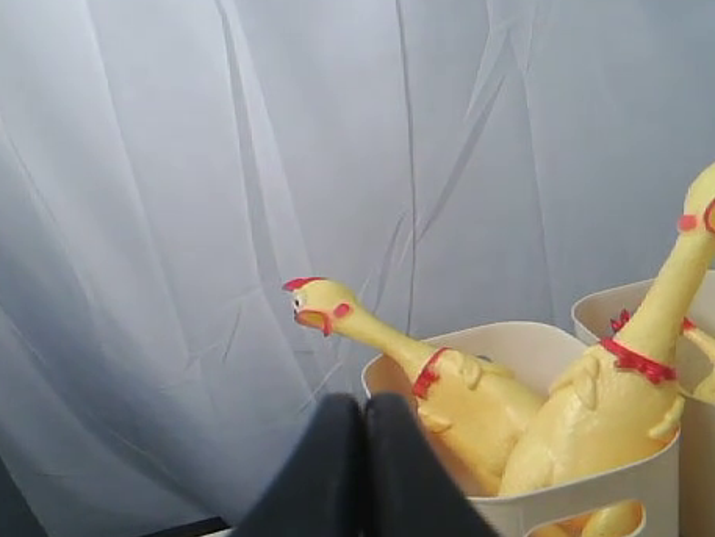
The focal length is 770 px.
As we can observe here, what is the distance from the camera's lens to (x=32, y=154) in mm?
753

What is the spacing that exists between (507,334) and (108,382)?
457 millimetres

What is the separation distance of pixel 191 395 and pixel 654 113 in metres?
0.592

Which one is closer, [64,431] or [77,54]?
[77,54]

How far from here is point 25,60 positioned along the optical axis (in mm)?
718

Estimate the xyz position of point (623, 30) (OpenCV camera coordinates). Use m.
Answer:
(0.274, -0.246, 0.792)

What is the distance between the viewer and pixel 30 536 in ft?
3.383

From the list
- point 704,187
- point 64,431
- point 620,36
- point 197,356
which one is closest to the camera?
point 704,187

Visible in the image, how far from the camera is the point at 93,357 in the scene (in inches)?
33.80

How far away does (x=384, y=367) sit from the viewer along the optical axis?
660 mm

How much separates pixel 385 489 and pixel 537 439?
17.67 inches

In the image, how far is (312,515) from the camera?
8.2 centimetres

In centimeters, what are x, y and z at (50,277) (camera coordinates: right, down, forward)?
(-32.2, 1.0, 81.4)

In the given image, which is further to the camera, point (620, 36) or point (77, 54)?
point (620, 36)

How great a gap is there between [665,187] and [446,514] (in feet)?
2.771

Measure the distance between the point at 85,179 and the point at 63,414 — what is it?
1.034ft

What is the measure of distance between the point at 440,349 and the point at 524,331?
0.094m

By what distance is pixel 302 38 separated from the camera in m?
0.735

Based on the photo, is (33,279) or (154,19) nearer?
(154,19)

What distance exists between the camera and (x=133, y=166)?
2.497ft

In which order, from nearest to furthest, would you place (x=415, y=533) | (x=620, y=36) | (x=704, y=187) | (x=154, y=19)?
(x=415, y=533) → (x=704, y=187) → (x=154, y=19) → (x=620, y=36)

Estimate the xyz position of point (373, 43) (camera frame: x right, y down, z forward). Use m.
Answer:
(0.015, -0.220, 0.746)

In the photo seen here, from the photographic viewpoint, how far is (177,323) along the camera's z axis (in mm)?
835
